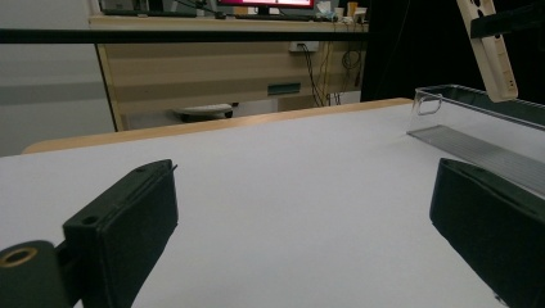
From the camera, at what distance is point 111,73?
1.245 m

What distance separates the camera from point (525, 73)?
2.878ft

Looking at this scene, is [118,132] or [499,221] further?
[118,132]

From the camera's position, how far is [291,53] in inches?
61.04

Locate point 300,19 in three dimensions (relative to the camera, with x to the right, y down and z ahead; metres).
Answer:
(0.160, -0.791, 1.635)

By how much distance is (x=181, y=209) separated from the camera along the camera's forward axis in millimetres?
266

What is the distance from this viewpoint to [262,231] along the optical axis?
24.3 cm

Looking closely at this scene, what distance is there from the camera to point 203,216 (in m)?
0.259

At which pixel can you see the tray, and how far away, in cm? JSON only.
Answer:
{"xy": [476, 121], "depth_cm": 36.3}

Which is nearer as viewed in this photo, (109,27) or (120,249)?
(120,249)

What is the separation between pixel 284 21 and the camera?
1463 mm

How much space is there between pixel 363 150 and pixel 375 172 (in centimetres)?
6.0

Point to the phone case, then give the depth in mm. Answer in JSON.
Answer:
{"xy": [492, 51], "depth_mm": 354}

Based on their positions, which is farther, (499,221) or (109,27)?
(109,27)

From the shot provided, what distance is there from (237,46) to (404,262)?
138.2 centimetres

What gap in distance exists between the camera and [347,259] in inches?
8.58

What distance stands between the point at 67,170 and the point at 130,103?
1.142m

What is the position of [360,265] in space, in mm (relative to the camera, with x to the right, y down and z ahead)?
(67, 85, 213)

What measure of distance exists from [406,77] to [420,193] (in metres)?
1.153
